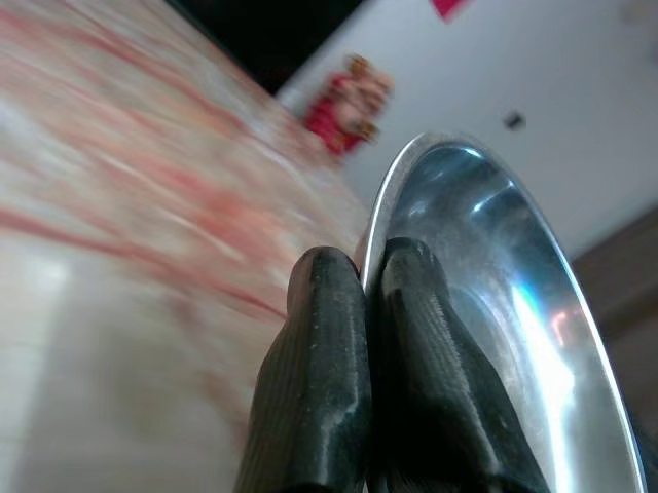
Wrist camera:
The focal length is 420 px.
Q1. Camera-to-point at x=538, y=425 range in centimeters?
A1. The point at x=538, y=425 sits about 19.8 centimetres away.

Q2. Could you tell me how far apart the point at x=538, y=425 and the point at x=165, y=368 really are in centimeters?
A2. My estimate is 18.6 centimetres.

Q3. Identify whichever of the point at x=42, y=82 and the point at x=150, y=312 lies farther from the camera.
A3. The more distant is the point at x=42, y=82.

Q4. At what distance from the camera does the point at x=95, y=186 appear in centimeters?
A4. 27.3 centimetres, roughly.

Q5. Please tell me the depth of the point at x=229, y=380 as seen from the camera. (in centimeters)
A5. Roughly 24.2 centimetres.

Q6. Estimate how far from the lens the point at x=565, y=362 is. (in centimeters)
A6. Close to 21.4 centimetres.

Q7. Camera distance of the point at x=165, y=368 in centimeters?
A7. It's roughly 21.3 centimetres from the lens.

